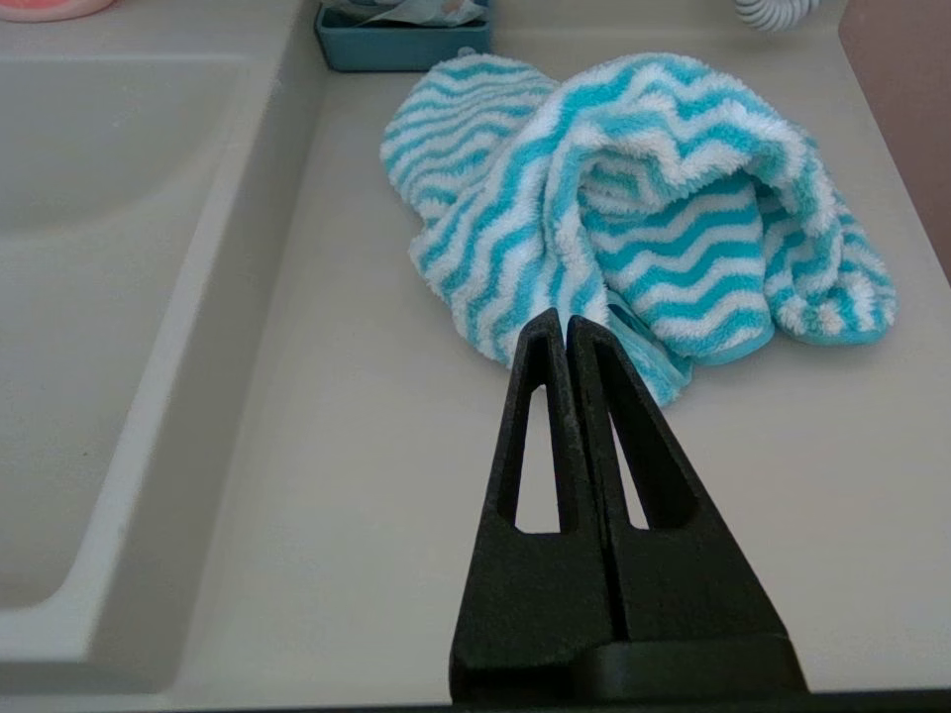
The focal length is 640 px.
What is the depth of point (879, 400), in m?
0.30
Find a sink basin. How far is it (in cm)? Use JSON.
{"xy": [91, 171], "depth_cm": 40.2}
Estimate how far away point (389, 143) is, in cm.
34.9
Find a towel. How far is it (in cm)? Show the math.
Pixel: (624, 199)
Endpoints: (421, 274), (818, 152)
Apparent span = sqrt((818 - 421)^2 + (274 - 152)^2) = 415 px
Physical span ≈ 18.1 cm
Depth = focal length * physical span / apparent span = 640 * 18.1 / 415 = 27.9 cm
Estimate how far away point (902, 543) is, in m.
0.27
